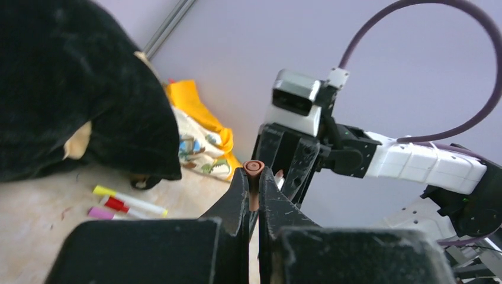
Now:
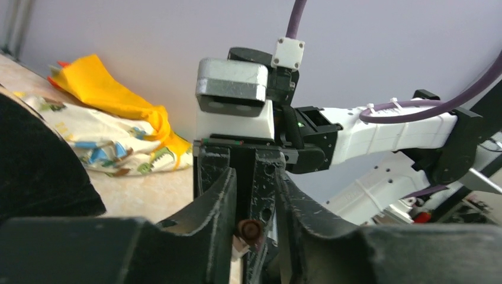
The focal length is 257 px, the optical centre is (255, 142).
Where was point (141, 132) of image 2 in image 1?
[213, 140]
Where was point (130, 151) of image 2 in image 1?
[203, 149]
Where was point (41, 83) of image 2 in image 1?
hidden
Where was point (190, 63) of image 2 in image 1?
[262, 102]
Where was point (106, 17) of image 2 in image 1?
[211, 56]
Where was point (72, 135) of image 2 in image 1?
hidden
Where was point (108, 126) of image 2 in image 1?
[193, 127]
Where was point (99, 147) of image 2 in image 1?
[183, 139]
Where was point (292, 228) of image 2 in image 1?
on the gripper
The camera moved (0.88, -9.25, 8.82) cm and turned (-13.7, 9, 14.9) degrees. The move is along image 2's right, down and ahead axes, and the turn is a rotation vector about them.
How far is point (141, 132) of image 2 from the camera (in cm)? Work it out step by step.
In image 1: (213, 140)
Lens distortion: small
Without the rotation = (213, 140) rotated by (13.7, -9, -14.9) degrees = (161, 94)
Shift in y = 94 - 132 = -38 px
Pixels from centre = 94 - 142 = -48 px
Depth = (focal length * move down - pixels from centre * move ahead) / shift = (257 * (-9.25) - (-48) * 8.82) / (-38) = (-2377.25 - (-423.36)) / (-38) = -1953.89 / (-38) = 51.4 cm
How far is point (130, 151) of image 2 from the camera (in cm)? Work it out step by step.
In image 1: (203, 149)
Lens distortion: small
Without the rotation = (203, 149) rotated by (13.7, -9, -14.9) degrees = (154, 106)
Shift in y = 106 - 151 = -45 px
Pixels from centre = 106 - 142 = -36 px
Depth = (focal length * move down - pixels from centre * move ahead) / shift = (257 * (-9.25) - (-36) * 8.82) / (-45) = (-2377.25 - (-317.52)) / (-45) = -2059.73 / (-45) = 45.8 cm
